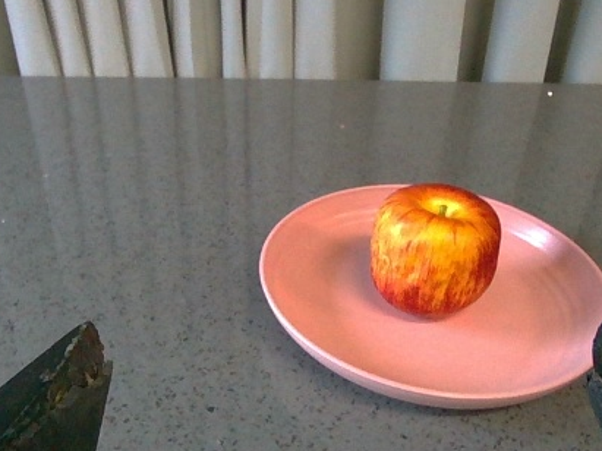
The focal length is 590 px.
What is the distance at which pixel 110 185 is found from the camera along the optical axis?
470 millimetres

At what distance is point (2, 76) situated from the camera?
2.335 feet

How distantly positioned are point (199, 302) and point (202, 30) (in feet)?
1.44

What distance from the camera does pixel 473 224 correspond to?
0.991ft

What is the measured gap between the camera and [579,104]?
26.06 inches

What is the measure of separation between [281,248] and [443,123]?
0.32 metres

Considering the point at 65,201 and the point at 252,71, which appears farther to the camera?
the point at 252,71

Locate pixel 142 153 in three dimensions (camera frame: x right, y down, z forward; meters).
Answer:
(-0.144, -0.066, 0.525)

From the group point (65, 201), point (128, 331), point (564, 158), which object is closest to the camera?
point (128, 331)

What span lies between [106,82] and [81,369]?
67.3cm

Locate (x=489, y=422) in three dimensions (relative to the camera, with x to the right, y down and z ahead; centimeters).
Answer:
(8.7, 9.1, 27.5)

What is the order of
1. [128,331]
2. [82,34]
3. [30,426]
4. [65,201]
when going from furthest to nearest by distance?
[82,34] > [65,201] > [128,331] > [30,426]

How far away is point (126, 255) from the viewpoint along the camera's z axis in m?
0.38

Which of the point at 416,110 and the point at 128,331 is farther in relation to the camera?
the point at 416,110

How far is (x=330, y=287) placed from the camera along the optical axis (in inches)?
13.82

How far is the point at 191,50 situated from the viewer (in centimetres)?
68.6

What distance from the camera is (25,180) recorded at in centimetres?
47.4

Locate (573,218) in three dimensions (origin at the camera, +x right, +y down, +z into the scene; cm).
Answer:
(20.5, -0.5, 44.4)

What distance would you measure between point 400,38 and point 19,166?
45.5 centimetres

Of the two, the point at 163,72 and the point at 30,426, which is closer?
the point at 30,426

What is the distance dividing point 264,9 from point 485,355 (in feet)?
1.63

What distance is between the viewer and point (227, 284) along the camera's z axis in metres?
0.36

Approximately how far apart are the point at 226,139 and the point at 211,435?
1.126ft
